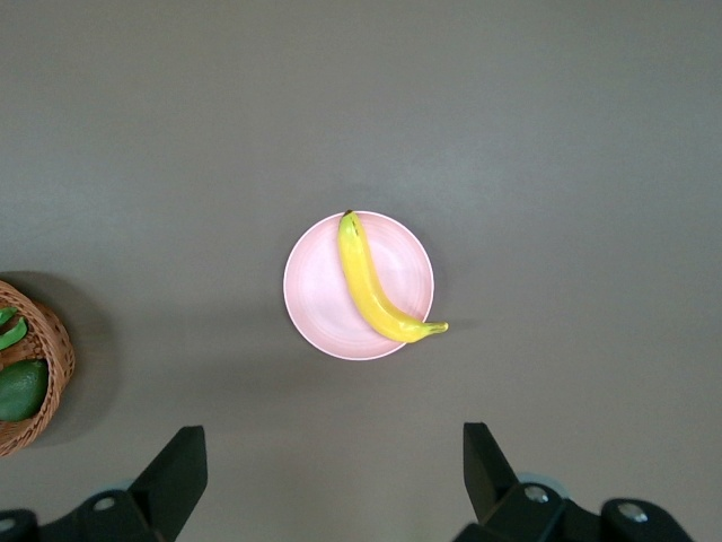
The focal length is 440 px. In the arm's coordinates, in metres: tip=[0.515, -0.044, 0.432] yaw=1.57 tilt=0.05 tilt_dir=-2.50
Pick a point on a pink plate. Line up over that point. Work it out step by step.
Pink plate: pixel (319, 304)
Spot straight below the gripper: (361, 296)
Offset right in the image ~ -0.058 m
Offset up in the image ~ -0.015 m
Image right, in the arm's axes = (cos(yaw), sin(yaw)) = (cos(1.57), sin(1.57)) = (0.001, 1.000)
Image up, in the arm's axes = (-sin(yaw), cos(yaw)) = (-1.000, 0.001)
Move = offset right * image right + offset up * image up = -0.058 * (0.001, 1.000) + (-0.015) * (-1.000, 0.001) = (0.015, -0.058) m
Goal = tip + move = (0.515, -0.044) + (0.015, -0.058) = (0.530, -0.102) m
Distance to move = sqrt(0.015**2 + (-0.058)**2) = 0.060 m
Lined up before the move (within 0.02 m)? 0.060 >= 0.02, so no
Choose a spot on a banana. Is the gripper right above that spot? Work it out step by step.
Banana: pixel (387, 318)
Spot straight below the gripper: (361, 296)
Offset right in the image ~ 0.032 m
Offset up in the image ~ -0.030 m
Image right, in the arm's axes = (cos(yaw), sin(yaw)) = (cos(1.57), sin(1.57)) = (0.001, 1.000)
Image up, in the arm's axes = (-sin(yaw), cos(yaw)) = (-1.000, 0.001)
Move = offset right * image right + offset up * image up = 0.032 * (0.001, 1.000) + (-0.030) * (-1.000, 0.001) = (0.030, 0.032) m
Goal = tip + move = (0.515, -0.044) + (0.030, 0.032) = (0.545, -0.012) m
Distance to move = sqrt(0.030**2 + 0.032**2) = 0.044 m
Lined up (within 0.02 m)? 0.044 >= 0.02, so no
